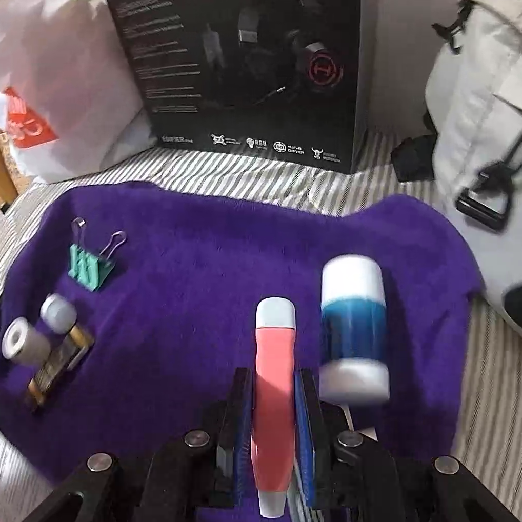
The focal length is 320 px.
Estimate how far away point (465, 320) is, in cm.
14.7
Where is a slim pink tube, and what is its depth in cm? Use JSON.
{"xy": [271, 442], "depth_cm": 10.7}
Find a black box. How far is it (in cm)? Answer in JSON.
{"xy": [248, 49], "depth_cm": 18.0}
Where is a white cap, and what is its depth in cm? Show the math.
Position in the image: (350, 276)
Endpoints: (322, 281), (382, 280)
Apparent size = sqrt((382 - 322)^2 + (281 - 280)^2) = 60 px
True size: about 3.3 cm
Distance = focal length * true size / apparent size = 320 * 3.3 / 60 = 17.6 cm
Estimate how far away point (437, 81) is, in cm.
17.3
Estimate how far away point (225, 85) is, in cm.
21.6
